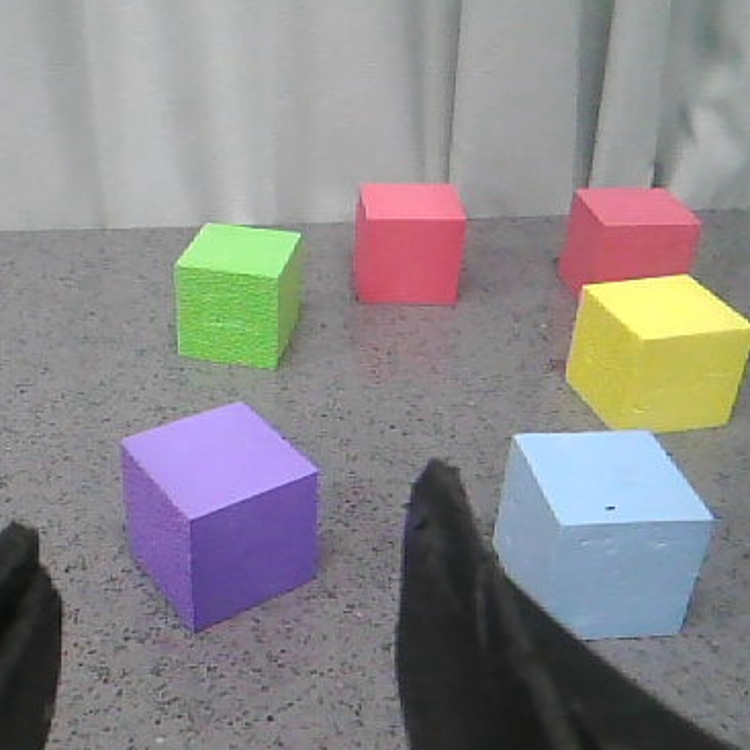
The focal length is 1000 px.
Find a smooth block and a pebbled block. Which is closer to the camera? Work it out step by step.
Smooth block: pixel (601, 528), depth ~ 37.3 cm
Pebbled block: pixel (238, 276), depth ~ 55.0 cm
Comparison: 37.3 < 55.0
Answer: smooth block
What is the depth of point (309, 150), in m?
0.733
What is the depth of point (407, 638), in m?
0.120
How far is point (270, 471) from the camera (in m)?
0.397
